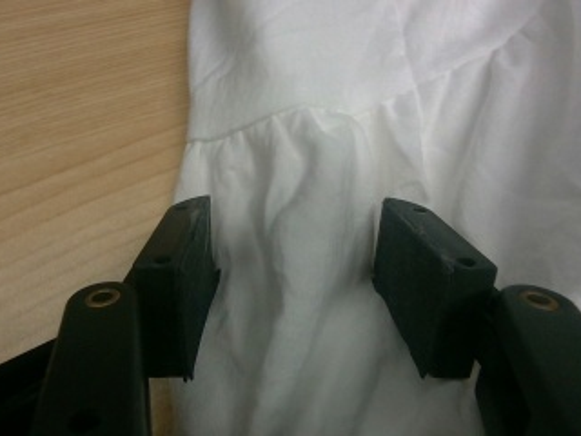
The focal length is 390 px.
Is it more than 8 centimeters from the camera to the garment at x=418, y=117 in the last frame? yes
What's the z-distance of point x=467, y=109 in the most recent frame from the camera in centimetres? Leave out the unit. 15.4
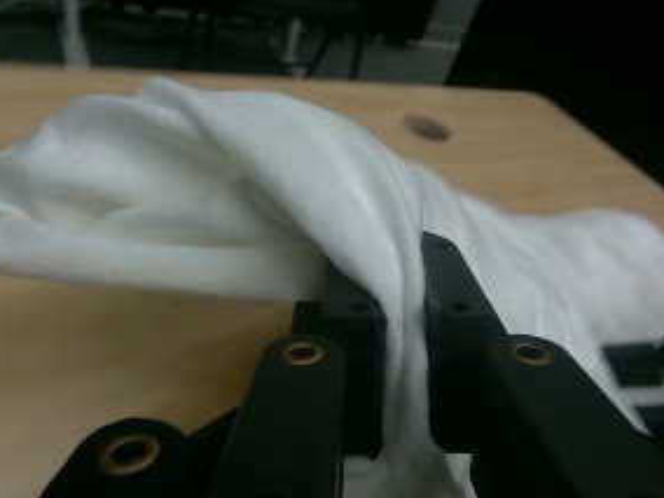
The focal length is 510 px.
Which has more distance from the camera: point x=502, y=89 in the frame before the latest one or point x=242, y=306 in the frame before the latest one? point x=502, y=89 in the frame before the latest one
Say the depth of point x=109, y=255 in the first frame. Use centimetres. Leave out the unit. 10.9
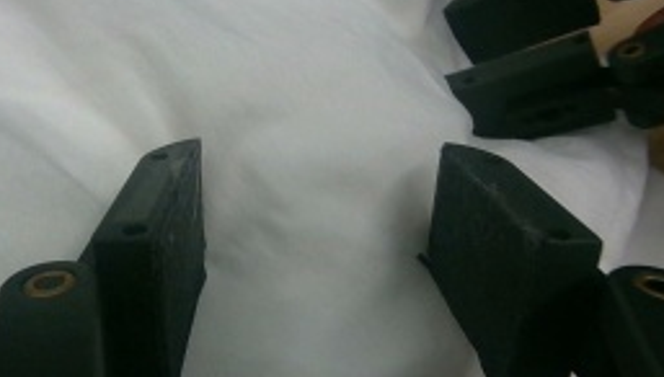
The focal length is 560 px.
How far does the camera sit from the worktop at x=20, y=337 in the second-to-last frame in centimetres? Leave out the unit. 21.9
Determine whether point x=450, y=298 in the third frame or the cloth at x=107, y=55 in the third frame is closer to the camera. point x=450, y=298 in the third frame
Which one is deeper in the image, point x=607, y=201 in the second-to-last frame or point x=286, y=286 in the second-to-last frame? point x=607, y=201 in the second-to-last frame
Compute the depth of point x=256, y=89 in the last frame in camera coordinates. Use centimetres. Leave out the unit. 17.0
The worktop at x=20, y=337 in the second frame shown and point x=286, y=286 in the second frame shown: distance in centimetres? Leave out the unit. 16.6
